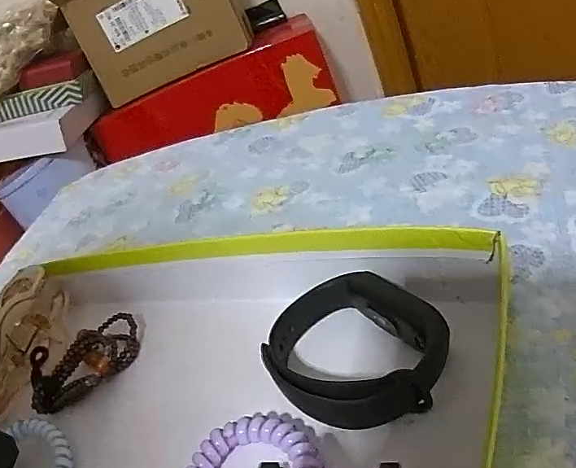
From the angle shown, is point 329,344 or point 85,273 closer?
point 329,344

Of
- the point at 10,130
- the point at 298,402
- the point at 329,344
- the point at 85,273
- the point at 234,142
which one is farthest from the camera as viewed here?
the point at 10,130

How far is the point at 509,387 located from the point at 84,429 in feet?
0.576

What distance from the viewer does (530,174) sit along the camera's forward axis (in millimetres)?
226

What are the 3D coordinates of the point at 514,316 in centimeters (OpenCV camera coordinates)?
(8.1, 2.7, 16.5)

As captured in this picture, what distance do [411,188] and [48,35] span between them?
2.237ft

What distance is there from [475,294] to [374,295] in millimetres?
36

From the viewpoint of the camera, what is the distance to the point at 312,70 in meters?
0.771

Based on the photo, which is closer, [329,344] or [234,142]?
[329,344]

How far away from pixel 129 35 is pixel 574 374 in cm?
77.0

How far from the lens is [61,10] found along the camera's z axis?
2.275ft

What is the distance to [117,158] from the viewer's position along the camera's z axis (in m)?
0.818

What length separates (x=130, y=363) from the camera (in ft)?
0.716

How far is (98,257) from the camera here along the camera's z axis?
0.252 metres

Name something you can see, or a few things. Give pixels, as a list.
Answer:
- black wristband (354,370)

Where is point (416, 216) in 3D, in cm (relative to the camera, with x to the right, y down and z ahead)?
(5.9, -1.0, 23.1)

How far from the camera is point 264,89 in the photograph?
0.780 meters

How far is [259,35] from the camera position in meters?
0.812
